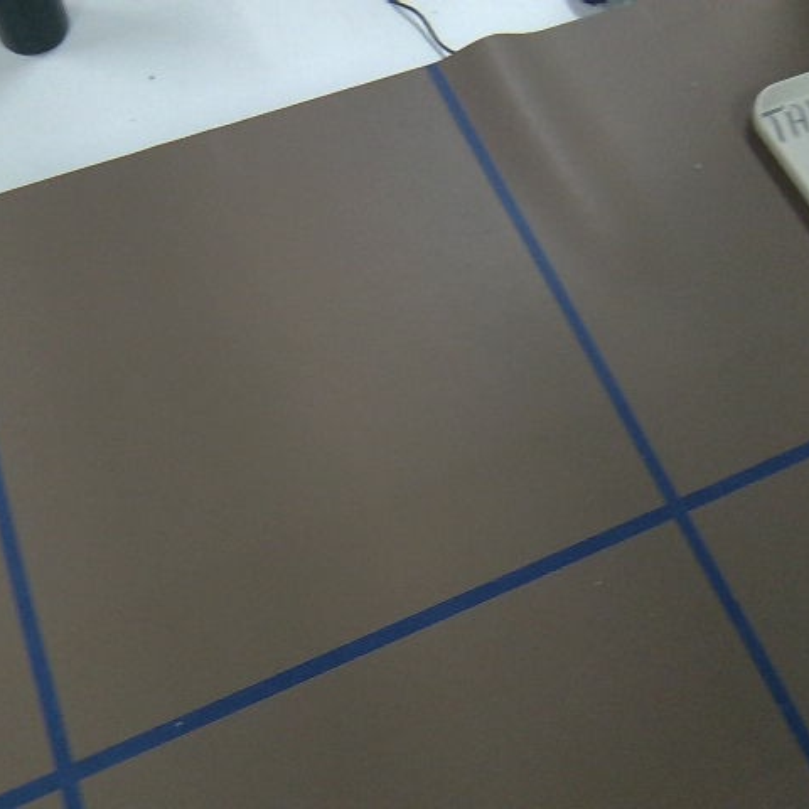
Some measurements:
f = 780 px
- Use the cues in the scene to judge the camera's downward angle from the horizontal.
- Roughly 68 deg.
